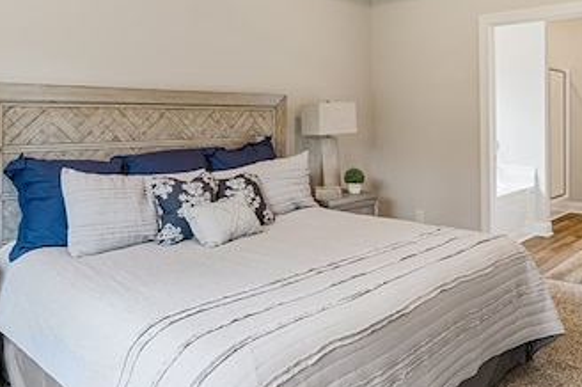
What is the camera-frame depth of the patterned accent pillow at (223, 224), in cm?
266.2
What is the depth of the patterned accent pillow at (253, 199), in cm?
302.1
